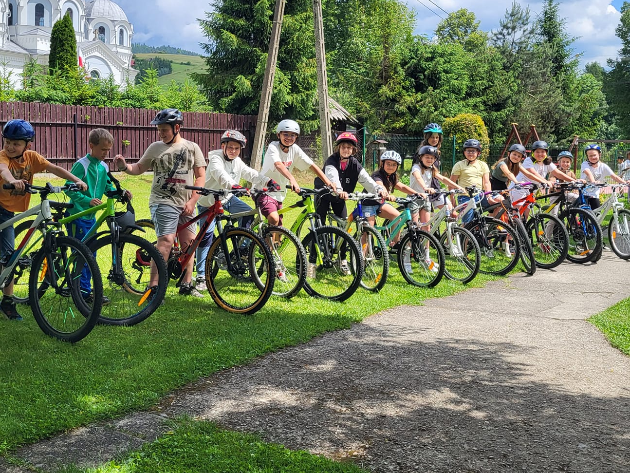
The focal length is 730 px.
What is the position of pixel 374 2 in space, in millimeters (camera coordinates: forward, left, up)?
(34104, -2824, 11066)

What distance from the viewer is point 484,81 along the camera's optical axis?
1439 inches

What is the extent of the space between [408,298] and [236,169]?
2324mm

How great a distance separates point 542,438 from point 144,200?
14.2 metres

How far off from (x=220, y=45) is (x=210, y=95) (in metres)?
2.36

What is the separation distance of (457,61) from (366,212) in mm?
27969

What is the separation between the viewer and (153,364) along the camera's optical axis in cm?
512

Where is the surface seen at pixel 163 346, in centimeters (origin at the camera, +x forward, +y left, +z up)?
(562, 116, -84)

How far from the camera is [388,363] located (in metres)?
5.60

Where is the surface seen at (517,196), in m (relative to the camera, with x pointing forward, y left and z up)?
(11.16, -3.06, 0.62)

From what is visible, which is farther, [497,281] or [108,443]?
[497,281]

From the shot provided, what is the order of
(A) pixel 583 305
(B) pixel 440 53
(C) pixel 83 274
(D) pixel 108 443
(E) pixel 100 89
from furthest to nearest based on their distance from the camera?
(B) pixel 440 53 → (E) pixel 100 89 → (A) pixel 583 305 → (C) pixel 83 274 → (D) pixel 108 443

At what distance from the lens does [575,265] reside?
35.8 ft

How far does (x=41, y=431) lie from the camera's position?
390cm

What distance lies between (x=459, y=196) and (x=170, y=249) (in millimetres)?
5142

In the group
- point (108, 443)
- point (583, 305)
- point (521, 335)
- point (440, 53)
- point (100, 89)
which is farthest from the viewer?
point (440, 53)

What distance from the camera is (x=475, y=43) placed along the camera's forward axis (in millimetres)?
55371

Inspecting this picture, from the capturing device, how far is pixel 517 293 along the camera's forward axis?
28.6 feet

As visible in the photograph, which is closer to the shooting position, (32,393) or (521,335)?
(32,393)

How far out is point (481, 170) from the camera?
1084 cm

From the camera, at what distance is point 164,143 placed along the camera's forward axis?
6.92 metres

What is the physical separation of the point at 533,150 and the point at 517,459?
30.2ft

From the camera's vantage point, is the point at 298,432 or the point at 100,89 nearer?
the point at 298,432
